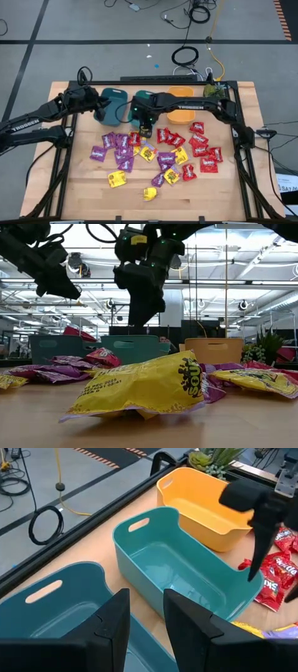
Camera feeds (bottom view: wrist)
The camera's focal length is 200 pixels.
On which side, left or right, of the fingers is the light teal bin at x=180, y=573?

It's right for the light teal bin at x=180, y=573.

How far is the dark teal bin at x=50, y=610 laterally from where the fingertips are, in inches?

From here, 4.7in to the left.

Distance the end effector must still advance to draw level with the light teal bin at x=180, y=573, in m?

The light teal bin at x=180, y=573: 0.236m.

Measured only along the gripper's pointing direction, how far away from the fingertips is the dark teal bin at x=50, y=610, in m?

Roughly 0.130m ahead of the tips.

